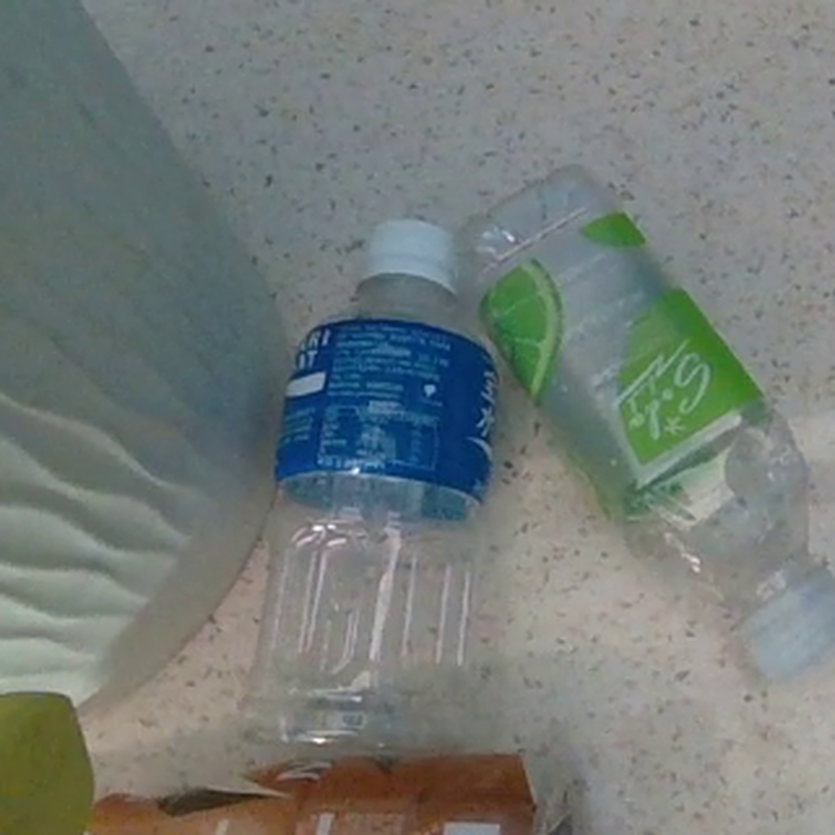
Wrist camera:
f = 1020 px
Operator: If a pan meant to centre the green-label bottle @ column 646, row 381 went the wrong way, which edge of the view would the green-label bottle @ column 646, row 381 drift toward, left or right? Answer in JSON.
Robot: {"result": "right"}
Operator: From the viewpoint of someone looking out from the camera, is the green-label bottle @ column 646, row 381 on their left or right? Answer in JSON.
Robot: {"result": "right"}
